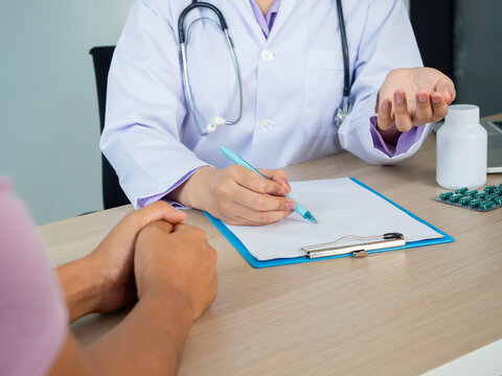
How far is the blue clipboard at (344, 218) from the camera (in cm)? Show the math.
Edges: (204, 214), (453, 240)
Physical size ~ 34.9 cm
Apparent size = sqrt((453 - 204)**2 + (240 - 214)**2) = 250 px
Focal length ~ 550 px
Depth = focal length * physical size / apparent size = 550 * 34.9 / 250 = 76.8 cm
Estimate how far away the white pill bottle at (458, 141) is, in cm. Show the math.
Edges: (461, 104), (461, 188)
Physical size ~ 14.2 cm
Apparent size = 188 - 104 = 84 px
Depth = focal length * physical size / apparent size = 550 * 14.2 / 84 = 93.0 cm
